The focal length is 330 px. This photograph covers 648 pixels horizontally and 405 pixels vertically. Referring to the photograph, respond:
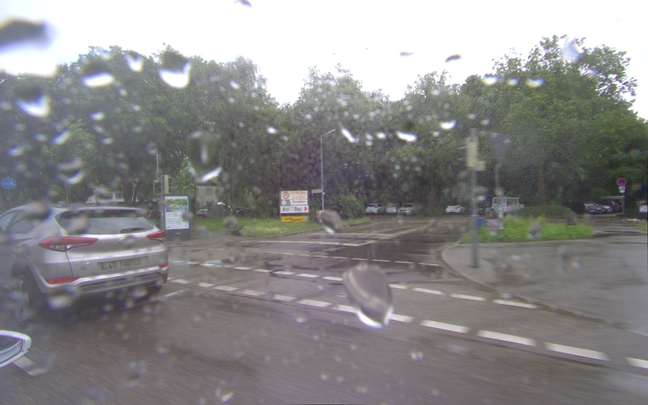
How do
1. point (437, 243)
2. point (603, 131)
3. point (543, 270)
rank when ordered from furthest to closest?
point (603, 131)
point (437, 243)
point (543, 270)

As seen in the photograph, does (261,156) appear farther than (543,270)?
Yes

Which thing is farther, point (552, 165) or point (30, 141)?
point (552, 165)

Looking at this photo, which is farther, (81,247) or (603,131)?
(603,131)

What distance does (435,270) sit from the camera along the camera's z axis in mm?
8199

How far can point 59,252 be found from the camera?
4106 millimetres

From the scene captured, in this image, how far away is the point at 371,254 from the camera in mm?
10893

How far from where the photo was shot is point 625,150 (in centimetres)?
2770

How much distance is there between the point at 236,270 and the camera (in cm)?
840

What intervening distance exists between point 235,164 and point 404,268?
4017 cm

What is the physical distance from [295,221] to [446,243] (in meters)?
14.3

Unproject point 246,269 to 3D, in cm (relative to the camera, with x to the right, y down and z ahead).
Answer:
(-199, 151, 852)

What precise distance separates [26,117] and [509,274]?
28.9 metres

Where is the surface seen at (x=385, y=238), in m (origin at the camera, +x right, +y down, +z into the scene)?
(2.82, 1.35, 15.38)

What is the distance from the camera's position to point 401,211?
42.3m

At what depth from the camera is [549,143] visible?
30378 millimetres

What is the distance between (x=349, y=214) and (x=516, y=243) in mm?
19058

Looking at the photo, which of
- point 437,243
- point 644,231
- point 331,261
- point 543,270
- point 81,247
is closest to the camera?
point 81,247

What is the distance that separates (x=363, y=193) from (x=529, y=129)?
38012mm

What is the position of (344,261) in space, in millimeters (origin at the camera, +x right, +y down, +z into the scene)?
(595, 1483, 9785)

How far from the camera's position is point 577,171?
37998mm

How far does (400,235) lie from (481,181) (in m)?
41.3

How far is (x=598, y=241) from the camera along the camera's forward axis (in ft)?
37.7
